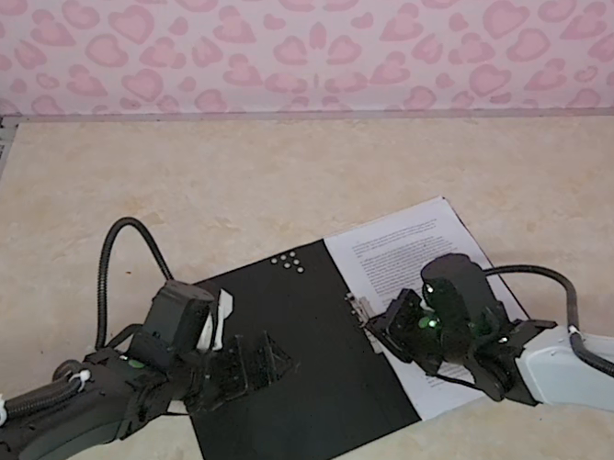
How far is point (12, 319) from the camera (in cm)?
98.8
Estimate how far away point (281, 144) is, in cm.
119.8
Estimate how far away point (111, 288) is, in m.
0.724
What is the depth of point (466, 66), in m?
1.197
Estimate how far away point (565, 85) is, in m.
1.224
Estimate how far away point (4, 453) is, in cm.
46.1
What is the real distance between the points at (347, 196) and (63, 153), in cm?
49.6
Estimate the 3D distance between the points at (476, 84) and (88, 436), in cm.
91.0
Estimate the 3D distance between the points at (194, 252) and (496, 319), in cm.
48.7
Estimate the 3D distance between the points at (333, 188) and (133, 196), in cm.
32.9
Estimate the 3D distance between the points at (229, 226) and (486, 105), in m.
0.538
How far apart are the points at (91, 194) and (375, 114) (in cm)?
51.7
